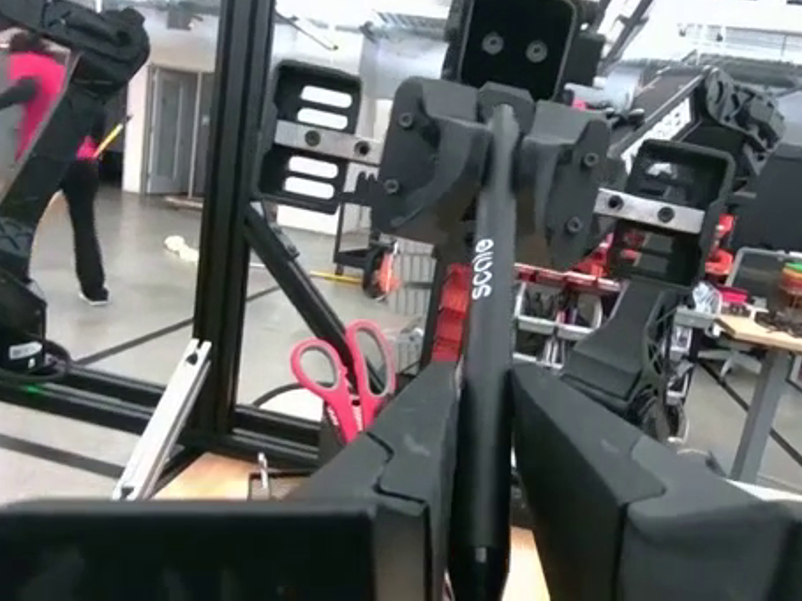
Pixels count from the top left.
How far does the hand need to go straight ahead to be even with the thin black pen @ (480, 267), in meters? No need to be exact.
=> about 0.02 m
